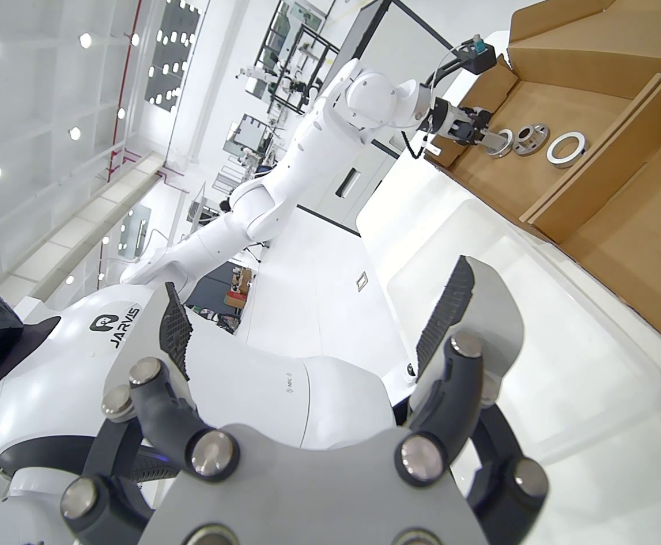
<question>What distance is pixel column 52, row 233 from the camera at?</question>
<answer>435.5 cm.</answer>
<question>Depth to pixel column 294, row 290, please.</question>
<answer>382.1 cm.</answer>
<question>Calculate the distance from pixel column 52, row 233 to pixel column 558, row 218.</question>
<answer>650.6 cm.</answer>
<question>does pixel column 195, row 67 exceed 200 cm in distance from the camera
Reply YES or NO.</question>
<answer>YES.</answer>
